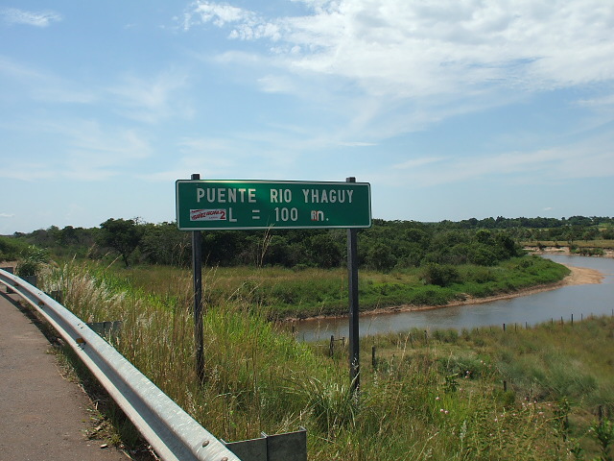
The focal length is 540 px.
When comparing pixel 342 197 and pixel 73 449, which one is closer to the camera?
pixel 73 449

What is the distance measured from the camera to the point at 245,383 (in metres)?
4.09

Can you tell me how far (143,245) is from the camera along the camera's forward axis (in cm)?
1070

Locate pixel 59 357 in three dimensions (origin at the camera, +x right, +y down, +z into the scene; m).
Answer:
(-2.34, 1.20, 5.15)

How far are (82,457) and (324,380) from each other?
2041 millimetres

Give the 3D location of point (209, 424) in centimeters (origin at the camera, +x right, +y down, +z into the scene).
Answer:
(-53, 106, 299)

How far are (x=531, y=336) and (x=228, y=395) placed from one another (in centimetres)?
2481

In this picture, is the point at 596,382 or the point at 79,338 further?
the point at 596,382

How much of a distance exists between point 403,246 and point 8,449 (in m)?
60.0

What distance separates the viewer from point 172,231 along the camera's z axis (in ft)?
31.9

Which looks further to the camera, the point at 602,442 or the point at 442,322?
the point at 442,322

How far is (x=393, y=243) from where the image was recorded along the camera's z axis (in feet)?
201

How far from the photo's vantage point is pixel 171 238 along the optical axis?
28.9 feet

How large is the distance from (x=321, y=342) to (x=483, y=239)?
71.0 m

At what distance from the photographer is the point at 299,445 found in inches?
89.8

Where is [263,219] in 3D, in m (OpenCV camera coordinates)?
(-0.37, -0.09, 4.67)

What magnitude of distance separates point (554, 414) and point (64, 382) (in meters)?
5.39

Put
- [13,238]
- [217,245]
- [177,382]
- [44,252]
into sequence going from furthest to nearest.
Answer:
[13,238] > [44,252] > [217,245] > [177,382]

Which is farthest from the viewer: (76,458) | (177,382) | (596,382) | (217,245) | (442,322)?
(442,322)

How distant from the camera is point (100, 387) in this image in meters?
4.14

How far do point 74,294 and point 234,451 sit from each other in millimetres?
5461

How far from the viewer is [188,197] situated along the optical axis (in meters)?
4.36

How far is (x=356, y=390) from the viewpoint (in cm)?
422
